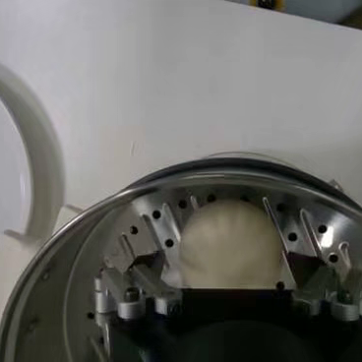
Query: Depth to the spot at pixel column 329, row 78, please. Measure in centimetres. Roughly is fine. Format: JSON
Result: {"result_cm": 35}
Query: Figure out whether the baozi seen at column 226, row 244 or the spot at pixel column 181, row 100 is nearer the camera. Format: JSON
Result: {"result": "baozi seen at column 226, row 244"}
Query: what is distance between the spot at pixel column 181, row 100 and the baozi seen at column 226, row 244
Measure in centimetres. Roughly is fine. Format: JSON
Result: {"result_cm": 22}
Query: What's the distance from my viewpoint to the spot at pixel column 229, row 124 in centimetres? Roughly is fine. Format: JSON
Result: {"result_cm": 38}
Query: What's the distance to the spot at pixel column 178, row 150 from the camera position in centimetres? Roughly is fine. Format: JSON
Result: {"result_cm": 39}
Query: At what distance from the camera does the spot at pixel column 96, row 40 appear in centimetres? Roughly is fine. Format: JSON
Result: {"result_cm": 39}
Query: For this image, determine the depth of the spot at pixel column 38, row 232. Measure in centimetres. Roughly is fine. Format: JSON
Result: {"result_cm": 44}
